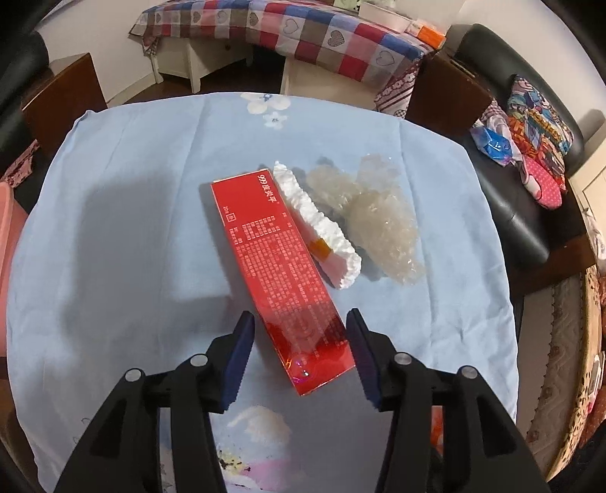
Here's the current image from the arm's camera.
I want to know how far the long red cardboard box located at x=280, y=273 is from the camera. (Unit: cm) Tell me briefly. The long red cardboard box located at x=280, y=273 sits about 12.6 cm away.
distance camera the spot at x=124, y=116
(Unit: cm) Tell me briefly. I'd say 15.9 cm.
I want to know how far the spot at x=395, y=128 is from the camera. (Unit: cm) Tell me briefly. Looks like 21.6 cm.
